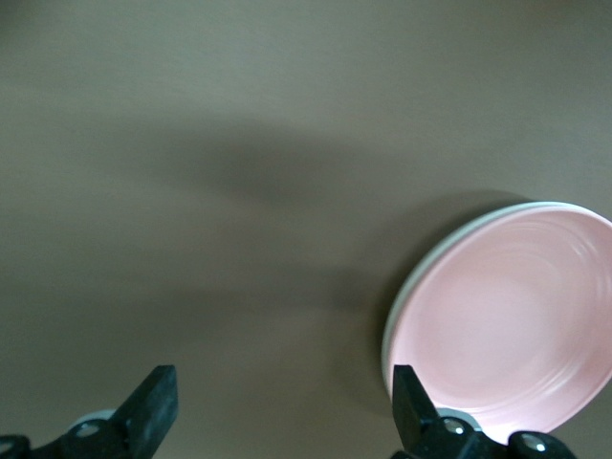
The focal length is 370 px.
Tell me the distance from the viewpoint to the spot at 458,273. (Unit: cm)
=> About 26.0cm.
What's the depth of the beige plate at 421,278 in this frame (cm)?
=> About 24.0cm.
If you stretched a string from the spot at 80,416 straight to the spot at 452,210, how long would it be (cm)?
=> About 29.2cm.
